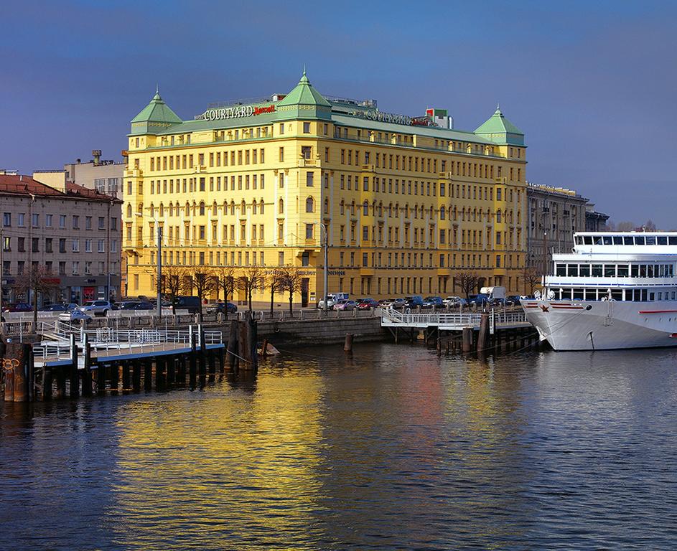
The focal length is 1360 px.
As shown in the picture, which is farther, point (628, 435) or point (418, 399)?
point (418, 399)

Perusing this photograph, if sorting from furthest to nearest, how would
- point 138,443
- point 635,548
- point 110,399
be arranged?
point 110,399 → point 138,443 → point 635,548

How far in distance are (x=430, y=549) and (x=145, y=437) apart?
69.8 ft

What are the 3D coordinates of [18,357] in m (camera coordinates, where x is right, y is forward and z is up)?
(-16.56, 70.12, -4.25)

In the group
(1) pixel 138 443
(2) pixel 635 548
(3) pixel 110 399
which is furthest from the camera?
(3) pixel 110 399

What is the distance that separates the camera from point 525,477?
5419cm

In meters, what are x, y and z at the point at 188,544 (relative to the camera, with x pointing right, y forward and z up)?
(-4.89, 44.16, -8.78)

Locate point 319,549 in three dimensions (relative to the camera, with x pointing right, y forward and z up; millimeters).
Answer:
(-627, 43875, -8865)

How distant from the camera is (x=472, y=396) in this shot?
257 ft

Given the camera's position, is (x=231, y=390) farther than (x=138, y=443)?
Yes

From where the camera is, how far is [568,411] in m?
71.6

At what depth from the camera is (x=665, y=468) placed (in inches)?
2196

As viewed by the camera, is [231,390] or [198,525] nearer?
[198,525]

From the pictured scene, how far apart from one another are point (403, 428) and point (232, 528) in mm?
20563

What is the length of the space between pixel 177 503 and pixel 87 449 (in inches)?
408

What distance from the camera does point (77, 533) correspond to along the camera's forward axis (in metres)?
45.4

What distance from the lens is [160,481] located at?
2072 inches

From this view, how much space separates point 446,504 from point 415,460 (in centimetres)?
777

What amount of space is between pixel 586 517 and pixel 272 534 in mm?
11211

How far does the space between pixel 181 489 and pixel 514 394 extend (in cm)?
3190

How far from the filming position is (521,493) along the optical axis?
169ft

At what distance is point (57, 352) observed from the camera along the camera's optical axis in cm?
7419

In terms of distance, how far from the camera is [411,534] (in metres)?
45.6
